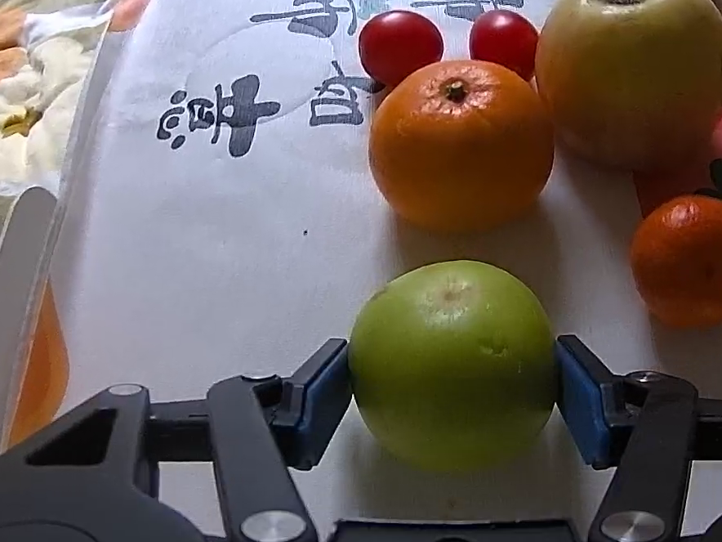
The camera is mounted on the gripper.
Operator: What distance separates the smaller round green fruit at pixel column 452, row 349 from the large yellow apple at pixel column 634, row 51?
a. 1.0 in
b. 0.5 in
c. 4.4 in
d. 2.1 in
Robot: c
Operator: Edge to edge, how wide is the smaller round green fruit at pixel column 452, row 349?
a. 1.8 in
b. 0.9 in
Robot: a
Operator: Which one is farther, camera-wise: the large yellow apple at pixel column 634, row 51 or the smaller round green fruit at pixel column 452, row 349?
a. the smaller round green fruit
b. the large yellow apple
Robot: b
